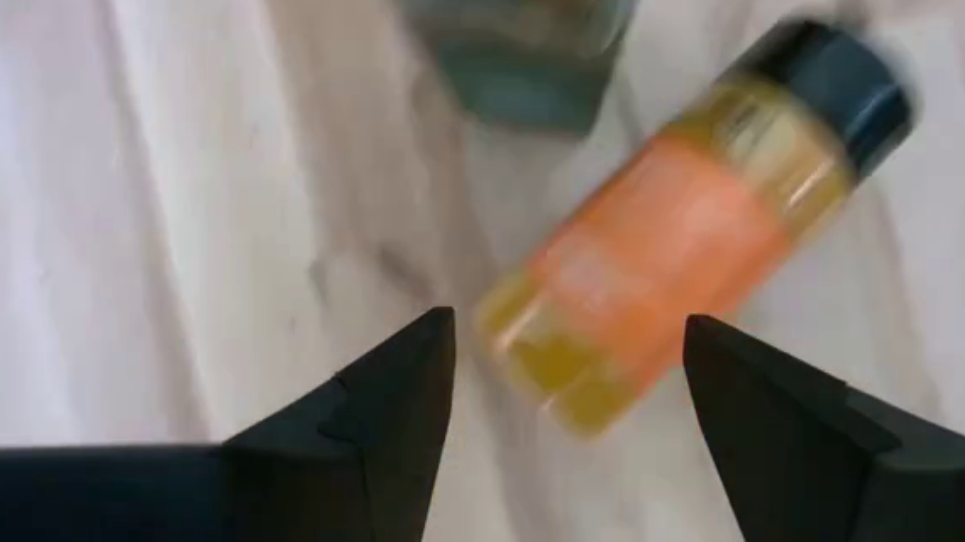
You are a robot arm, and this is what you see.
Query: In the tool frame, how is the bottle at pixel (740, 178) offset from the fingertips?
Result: Right: 1.5 inches, up: 1.0 inches, forward: 0.8 inches.
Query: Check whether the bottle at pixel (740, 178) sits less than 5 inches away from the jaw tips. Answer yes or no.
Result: Yes.
